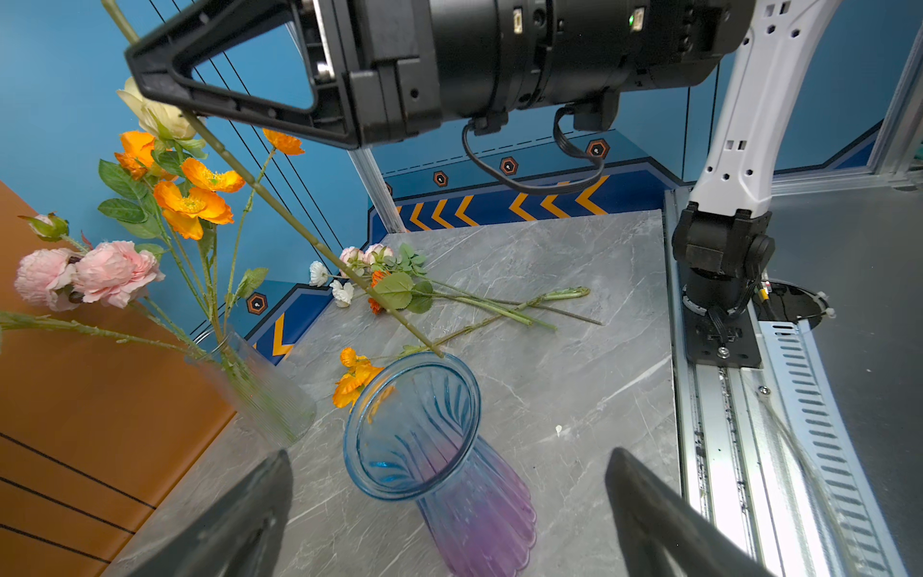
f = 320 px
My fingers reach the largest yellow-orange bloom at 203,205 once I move 251 millimeters to the left, 4 millimeters up and 275 millimeters forward.
